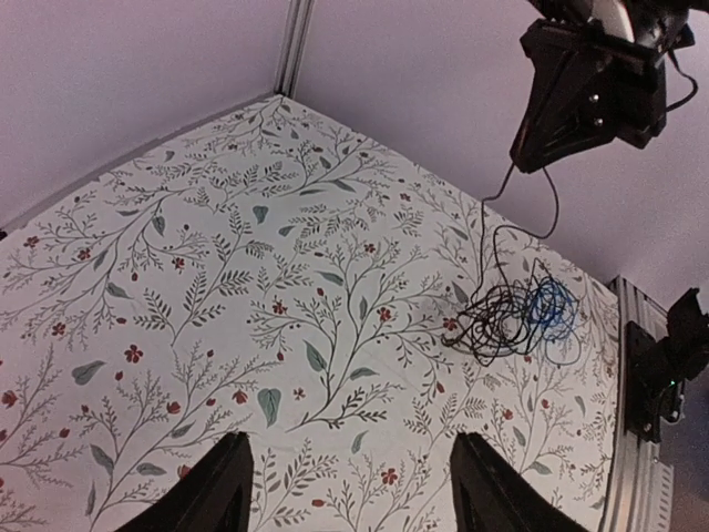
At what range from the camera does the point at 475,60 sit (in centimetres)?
50.7

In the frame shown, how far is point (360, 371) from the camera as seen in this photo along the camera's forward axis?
332 millimetres

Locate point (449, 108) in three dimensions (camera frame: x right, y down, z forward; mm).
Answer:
(162, -252, 575)

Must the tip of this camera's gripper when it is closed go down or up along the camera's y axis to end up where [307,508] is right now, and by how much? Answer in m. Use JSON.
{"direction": "down", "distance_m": 0.133}

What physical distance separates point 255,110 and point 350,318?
41.4 centimetres

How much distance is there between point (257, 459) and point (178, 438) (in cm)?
6.3

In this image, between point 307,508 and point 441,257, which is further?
point 441,257

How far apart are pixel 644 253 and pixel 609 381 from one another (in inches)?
10.85

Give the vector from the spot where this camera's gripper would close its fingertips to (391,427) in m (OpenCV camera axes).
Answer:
(0.034, 0.091, 0.208)

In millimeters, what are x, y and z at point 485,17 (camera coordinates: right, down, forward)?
(201, -363, 459)

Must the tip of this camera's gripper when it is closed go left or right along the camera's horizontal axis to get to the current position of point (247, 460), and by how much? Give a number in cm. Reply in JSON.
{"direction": "left", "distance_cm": 2.9}

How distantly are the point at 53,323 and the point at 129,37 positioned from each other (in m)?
0.34

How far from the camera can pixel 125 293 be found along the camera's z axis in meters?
0.31

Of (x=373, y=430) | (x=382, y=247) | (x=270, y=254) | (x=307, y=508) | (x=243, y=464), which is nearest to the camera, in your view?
(x=243, y=464)

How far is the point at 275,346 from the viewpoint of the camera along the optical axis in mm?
326

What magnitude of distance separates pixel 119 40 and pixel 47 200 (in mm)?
216

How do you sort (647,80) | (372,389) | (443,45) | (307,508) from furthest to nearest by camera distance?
(443,45), (372,389), (307,508), (647,80)

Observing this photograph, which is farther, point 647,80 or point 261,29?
point 261,29

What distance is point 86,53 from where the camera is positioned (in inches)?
12.28

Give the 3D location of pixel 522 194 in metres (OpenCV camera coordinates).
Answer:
(0.292, -0.113, 0.594)

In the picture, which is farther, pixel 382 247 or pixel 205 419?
pixel 382 247

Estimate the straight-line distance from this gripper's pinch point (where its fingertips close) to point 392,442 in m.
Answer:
0.23

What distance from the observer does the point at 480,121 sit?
56.2cm

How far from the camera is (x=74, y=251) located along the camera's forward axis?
0.32 metres

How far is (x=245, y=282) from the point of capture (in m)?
0.36

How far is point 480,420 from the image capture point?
1.066 ft

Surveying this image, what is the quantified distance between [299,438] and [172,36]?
0.50 m
